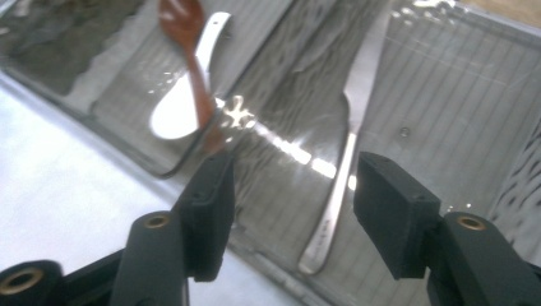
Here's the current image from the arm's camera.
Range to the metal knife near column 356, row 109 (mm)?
Approx. 217 millimetres
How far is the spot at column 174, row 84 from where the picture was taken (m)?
Approx. 0.250 metres
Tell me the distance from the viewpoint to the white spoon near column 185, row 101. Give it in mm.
Approx. 220 millimetres
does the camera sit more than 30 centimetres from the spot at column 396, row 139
No
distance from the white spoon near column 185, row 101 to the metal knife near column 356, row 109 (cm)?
Approx. 13.5 centimetres
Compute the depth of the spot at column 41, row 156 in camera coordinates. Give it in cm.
Approx. 24.9 centimetres
